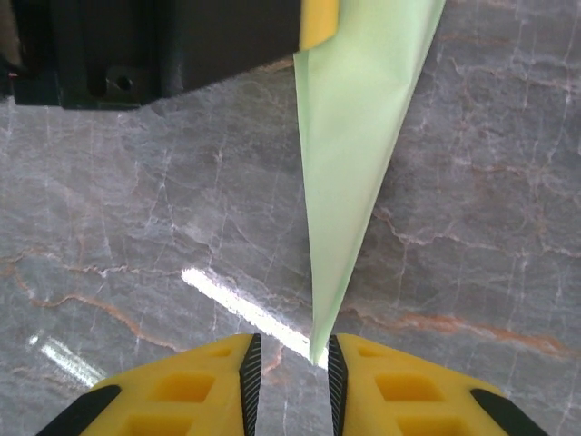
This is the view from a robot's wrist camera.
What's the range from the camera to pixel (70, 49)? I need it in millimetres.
69 millimetres
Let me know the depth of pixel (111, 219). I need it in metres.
0.149 metres
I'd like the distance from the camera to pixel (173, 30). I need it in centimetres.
7.4 centimetres
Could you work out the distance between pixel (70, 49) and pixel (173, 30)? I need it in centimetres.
2.0 centimetres
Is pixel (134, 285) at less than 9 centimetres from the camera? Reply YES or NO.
NO
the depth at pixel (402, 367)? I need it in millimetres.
71 millimetres
